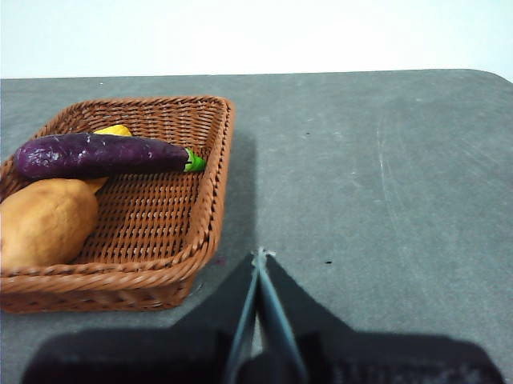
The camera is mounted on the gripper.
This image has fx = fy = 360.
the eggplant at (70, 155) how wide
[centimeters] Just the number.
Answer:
3.5
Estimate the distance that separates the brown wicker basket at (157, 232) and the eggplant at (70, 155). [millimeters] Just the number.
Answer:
91
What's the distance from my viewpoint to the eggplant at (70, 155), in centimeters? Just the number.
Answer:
28.5
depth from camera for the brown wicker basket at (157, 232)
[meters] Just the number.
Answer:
0.308
